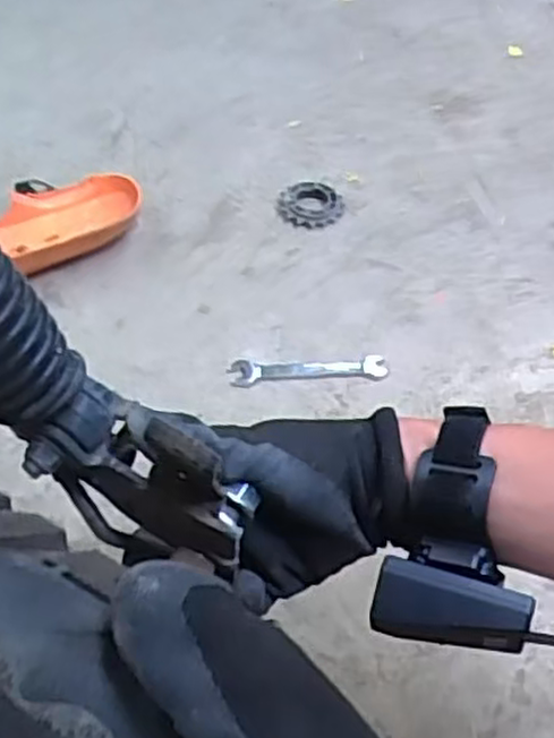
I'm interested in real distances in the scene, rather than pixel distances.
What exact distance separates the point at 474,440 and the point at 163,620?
0.249 metres

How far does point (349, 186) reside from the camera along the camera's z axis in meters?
0.873

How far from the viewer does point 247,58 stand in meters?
1.055

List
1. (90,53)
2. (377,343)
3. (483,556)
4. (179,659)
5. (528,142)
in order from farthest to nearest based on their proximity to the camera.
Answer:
(90,53) > (528,142) > (377,343) > (483,556) > (179,659)

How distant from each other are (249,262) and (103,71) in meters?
0.404

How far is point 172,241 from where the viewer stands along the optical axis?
83.4 centimetres

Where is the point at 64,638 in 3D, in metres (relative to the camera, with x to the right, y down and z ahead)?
(-0.043, 0.055, 0.171)

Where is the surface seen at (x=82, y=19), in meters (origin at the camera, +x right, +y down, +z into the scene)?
(-0.272, -0.489, 1.179)

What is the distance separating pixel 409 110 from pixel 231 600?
90.2 centimetres

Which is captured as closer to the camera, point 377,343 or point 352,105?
point 377,343

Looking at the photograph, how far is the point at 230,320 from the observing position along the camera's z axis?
0.753m

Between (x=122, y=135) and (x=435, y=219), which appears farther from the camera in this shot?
(x=122, y=135)

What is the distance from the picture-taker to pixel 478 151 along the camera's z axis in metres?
0.921

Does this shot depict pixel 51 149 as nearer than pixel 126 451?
No

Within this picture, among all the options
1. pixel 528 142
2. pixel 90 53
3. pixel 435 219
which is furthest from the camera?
pixel 90 53

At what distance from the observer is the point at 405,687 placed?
1.766ft

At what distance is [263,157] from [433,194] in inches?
7.50

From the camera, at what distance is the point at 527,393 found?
2.271 feet

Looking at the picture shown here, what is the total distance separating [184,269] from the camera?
81.1 cm

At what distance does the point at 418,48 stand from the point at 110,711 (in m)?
1.058

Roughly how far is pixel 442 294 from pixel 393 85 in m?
0.371

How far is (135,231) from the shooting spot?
843mm

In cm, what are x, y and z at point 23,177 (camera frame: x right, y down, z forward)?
(-27.1, -20.5, 90.3)
